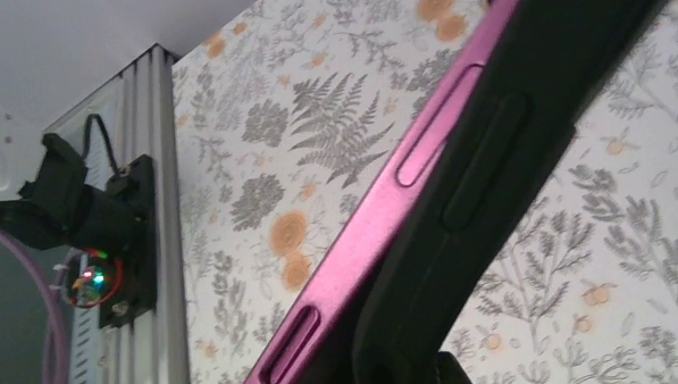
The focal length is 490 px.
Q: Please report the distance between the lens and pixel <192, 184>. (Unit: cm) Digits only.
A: 53.9
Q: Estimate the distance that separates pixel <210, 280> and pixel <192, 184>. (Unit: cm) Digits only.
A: 12.5
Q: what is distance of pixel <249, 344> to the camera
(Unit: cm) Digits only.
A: 40.0
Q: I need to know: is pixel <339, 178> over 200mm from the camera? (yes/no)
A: Yes
